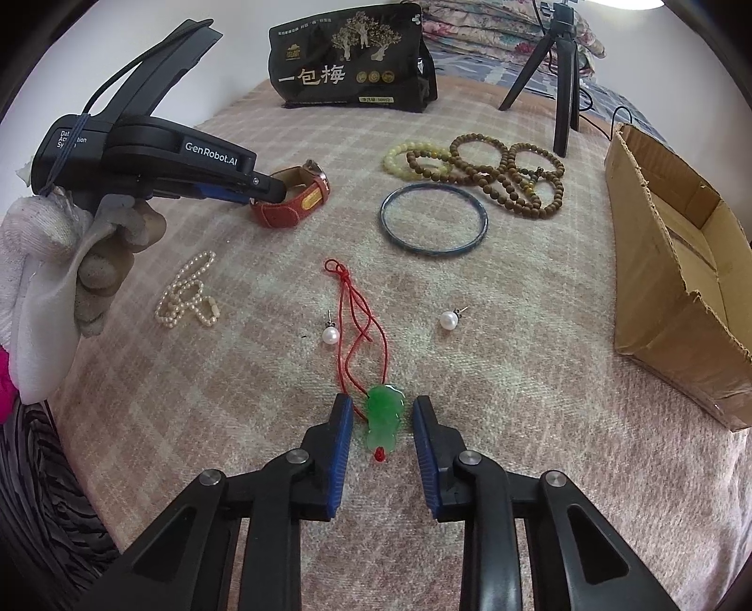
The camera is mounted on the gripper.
Q: How wide does the hand have to open to take the green jade pendant, in millimeters? Answer in a sentence.
A: The green jade pendant is roughly 14 mm across.
Q: From the camera, how far is the green jade pendant, in millimeters? Answer in a sentence.
A: From where the picture was taken, the green jade pendant is about 120 mm away.
